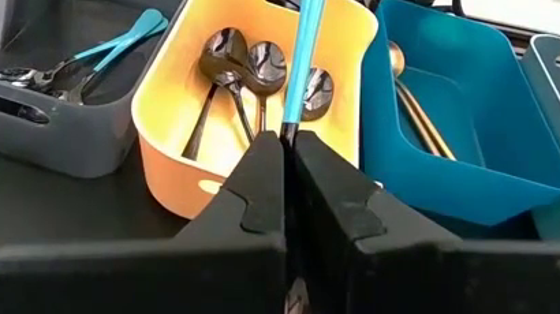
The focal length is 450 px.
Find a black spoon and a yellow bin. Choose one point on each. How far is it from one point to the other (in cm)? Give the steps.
Black spoon: at (267, 64), depth ≈ 37.3 cm
Yellow bin: at (227, 3), depth ≈ 38.2 cm
Gap in the image plane ≈ 6.3 cm
Depth gap = 38.2 − 37.3 = 0.9 cm
Straight-line distance = √(gap in the image plane² + depth gap²) = √(6.3² + 0.9²) = 6.4 cm
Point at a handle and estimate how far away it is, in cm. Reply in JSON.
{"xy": [194, 144], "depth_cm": 32.4}
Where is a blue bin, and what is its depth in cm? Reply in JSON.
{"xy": [507, 178], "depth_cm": 28.8}
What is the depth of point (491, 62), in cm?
41.6
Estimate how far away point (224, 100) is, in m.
0.365
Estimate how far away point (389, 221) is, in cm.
6.5
